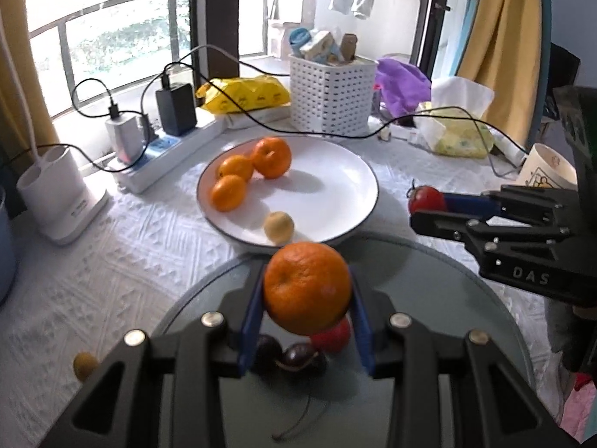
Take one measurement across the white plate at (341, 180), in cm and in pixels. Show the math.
Physical span ≈ 17.1 cm
Edges: (199, 205), (376, 180)
Span in the image = √((376 - 199)² + (205 - 180)²) = 179 px
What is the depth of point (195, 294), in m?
0.19
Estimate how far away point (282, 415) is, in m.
0.13
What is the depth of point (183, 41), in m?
1.44
